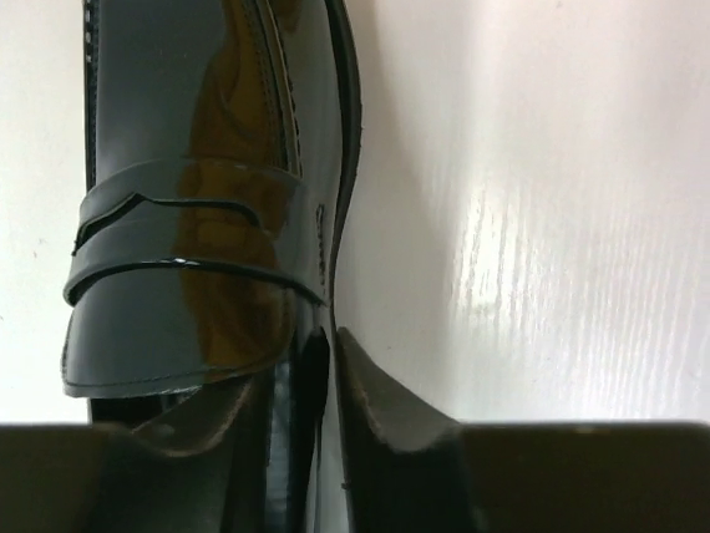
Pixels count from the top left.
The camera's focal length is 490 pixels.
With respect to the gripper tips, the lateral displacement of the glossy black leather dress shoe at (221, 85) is 2.1 centimeters left.
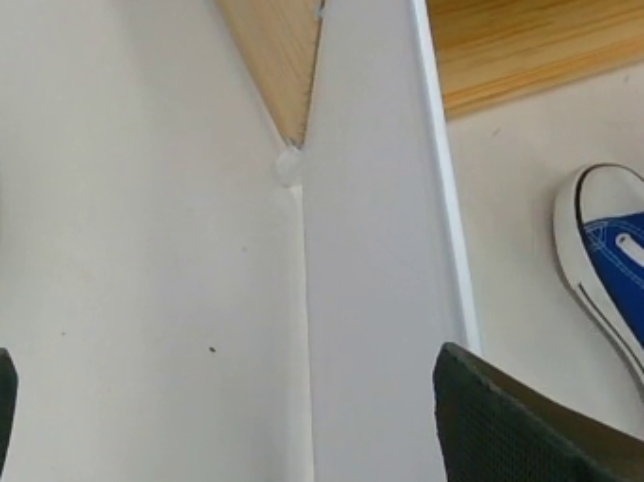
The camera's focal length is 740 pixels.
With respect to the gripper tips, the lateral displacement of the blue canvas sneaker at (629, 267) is 26.8 centimeters right.
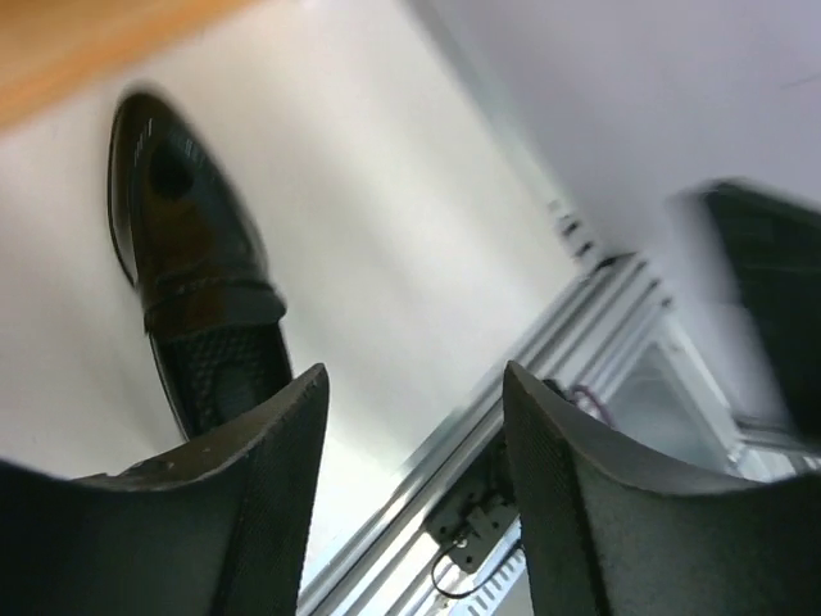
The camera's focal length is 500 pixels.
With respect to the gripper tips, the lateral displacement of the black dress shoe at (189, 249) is 15.1 centimeters left.
